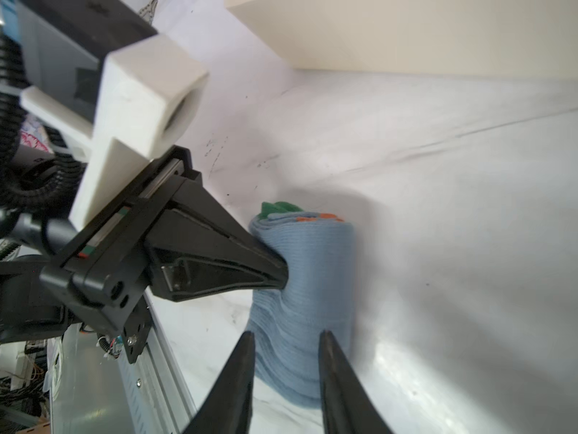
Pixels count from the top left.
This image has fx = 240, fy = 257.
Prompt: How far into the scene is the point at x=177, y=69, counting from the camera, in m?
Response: about 0.080 m

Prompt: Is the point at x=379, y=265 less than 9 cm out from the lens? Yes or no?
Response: no

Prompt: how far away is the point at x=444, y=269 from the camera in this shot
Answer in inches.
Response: about 4.7 in

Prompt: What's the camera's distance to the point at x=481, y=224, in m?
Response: about 0.112 m

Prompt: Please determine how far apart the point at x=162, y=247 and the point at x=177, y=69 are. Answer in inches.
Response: about 3.0 in

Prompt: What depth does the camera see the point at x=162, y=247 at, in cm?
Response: about 11.8 cm

